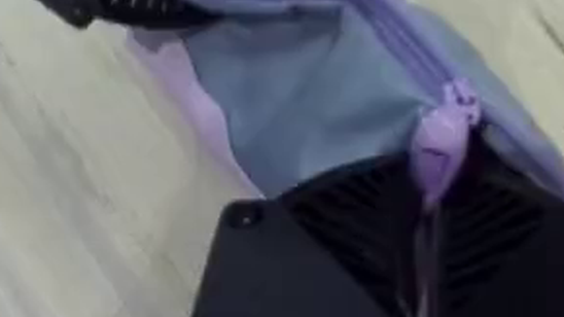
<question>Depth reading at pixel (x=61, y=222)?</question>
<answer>39.2 cm</answer>
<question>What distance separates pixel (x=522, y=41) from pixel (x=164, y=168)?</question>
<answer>19.0 cm</answer>
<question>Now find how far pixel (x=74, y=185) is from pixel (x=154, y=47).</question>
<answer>8.2 cm</answer>
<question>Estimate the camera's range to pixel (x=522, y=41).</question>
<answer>33.0 cm</answer>
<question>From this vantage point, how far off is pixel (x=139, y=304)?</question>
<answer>38.1 cm</answer>
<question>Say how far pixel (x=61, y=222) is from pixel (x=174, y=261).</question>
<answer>6.2 cm</answer>
